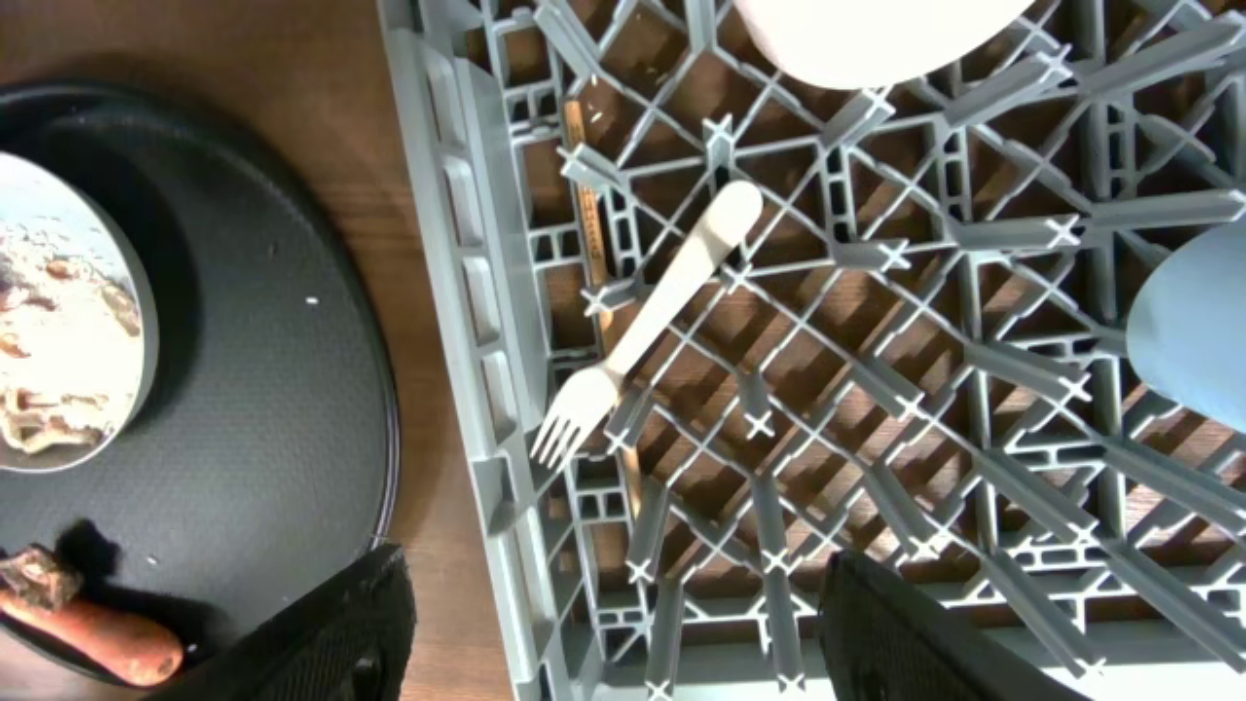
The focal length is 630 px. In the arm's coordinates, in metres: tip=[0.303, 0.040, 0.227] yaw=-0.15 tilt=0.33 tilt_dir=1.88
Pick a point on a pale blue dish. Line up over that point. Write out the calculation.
Pale blue dish: at (1192, 332)
Where the gripper would land: (688, 356)
Offset right in the picture: about 0.181 m
Offset up in the picture: about 0.024 m
Picture right, in the arm's axes = (cos(yaw), sin(yaw)) = (cos(-0.15), sin(-0.15)) = (0.989, -0.149)
Picture up, in the arm's axes = (-sin(yaw), cos(yaw)) = (0.149, 0.989)
Move = offset right * picture right + offset up * picture up = 0.181 * (0.989, -0.149) + 0.024 * (0.149, 0.989) = (0.183, -0.003) m
New position = tip + move = (0.303, 0.040) + (0.183, -0.003) = (0.486, 0.037) m
Length of the move = sqrt(0.183^2 + (-0.003)^2) = 0.183 m
Lined up already (within 0.02 m)? 0.183 >= 0.02, so no
